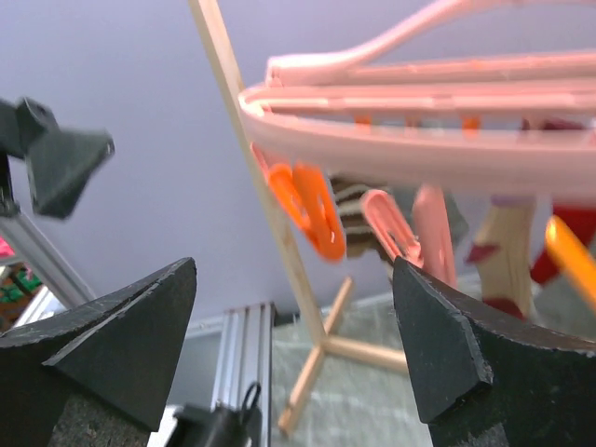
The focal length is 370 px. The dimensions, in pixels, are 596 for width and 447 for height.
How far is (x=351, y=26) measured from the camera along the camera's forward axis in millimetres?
438

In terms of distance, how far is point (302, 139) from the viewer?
0.154 metres

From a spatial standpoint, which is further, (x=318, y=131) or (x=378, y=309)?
(x=378, y=309)

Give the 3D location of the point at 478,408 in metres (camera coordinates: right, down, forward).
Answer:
(0.036, 0.039, 0.075)

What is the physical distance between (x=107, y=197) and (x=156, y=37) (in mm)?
247

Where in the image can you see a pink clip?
(391,223)

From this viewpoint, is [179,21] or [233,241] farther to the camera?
[233,241]

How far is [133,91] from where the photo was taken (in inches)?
18.60

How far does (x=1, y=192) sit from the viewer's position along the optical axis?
247 mm

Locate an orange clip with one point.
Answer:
[311,209]

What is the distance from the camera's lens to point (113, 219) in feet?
1.863

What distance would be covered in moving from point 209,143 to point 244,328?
0.328 meters

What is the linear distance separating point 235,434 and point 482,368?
1.204ft

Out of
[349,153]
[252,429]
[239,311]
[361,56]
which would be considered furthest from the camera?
[239,311]

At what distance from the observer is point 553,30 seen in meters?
0.447

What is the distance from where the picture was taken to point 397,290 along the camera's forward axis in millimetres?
143

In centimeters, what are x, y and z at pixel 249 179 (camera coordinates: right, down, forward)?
(-8.4, -6.3, 54.7)

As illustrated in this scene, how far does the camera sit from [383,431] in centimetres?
45.5

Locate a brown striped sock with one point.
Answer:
[354,196]

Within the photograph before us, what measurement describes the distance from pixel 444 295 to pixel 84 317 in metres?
0.092
